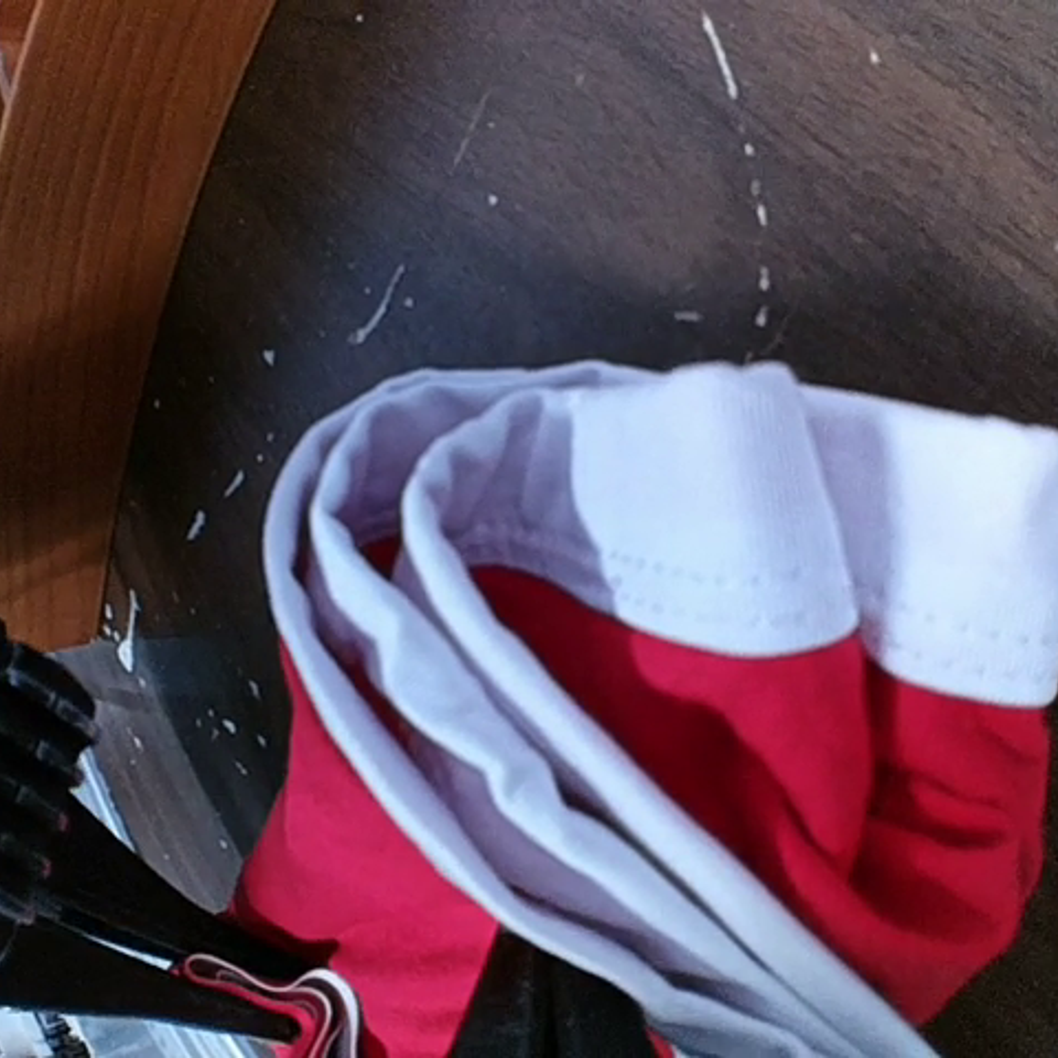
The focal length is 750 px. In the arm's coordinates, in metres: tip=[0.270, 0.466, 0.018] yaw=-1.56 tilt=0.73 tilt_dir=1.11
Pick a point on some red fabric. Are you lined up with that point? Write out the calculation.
Red fabric: at (880, 799)
Going straight down, the gripper lands at: (586, 902)
Gap right in the image ≈ 0.040 m
Gap up in the image ≈ 0.031 m
Image right, in the arm's axes = (cos(yaw), sin(yaw)) = (cos(-1.56), sin(-1.56)) = (0.011, -1.000)
Image up, in the arm's axes = (-sin(yaw), cos(yaw)) = (1.000, 0.011)
Move = gap right × image right + gap up × image up = 0.040 × (0.011, -1.000) + 0.031 × (1.000, 0.011) = (0.031, -0.040) m
Target = tip + move = (0.270, 0.466) + (0.031, -0.040) = (0.301, 0.426) m
Length of the move = √(0.031² + (-0.040)²) = 0.051 m
Lined up (within 0.02 m)? 0.051 ≥ 0.02, so no
